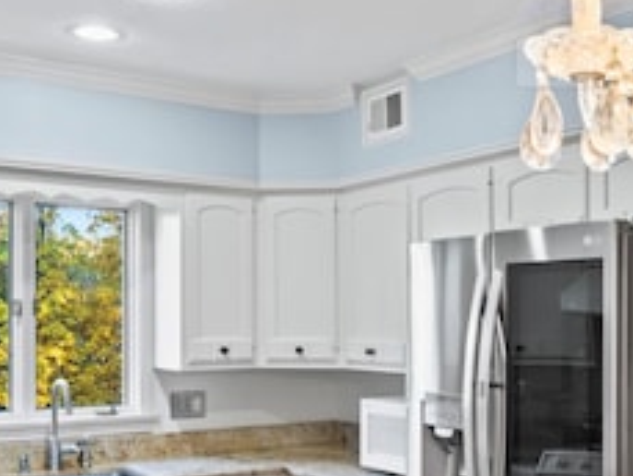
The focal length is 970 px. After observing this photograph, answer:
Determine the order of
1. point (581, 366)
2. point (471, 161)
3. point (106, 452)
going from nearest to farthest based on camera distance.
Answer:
point (581, 366), point (471, 161), point (106, 452)

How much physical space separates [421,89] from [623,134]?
7.65ft

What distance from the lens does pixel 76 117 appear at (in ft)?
13.4

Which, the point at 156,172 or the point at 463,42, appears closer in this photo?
the point at 463,42

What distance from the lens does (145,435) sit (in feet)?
14.1

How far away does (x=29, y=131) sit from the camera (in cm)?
400

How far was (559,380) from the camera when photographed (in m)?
2.62

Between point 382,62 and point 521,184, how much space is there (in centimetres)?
89

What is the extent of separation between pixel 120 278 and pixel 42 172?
64 cm

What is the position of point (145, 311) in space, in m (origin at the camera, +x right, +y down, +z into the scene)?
(-0.75, 0.34, 4.44)

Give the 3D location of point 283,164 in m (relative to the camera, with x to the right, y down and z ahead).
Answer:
(-0.14, -0.32, 4.46)

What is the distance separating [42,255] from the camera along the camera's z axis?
427 centimetres

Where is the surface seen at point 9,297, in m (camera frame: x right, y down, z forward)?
(-1.26, 0.26, 4.20)

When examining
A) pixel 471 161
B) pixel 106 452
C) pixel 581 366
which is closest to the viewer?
pixel 581 366

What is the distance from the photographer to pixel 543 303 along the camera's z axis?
2.69 m

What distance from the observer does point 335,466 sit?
4.04m

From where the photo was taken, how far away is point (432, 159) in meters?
3.74

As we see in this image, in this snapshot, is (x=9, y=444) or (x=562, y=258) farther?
(x=9, y=444)

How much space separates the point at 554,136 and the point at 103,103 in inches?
114

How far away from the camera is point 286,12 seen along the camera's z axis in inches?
130

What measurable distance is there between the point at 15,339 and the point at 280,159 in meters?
1.37

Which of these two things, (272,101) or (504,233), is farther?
(272,101)

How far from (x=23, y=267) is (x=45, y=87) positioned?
76 centimetres
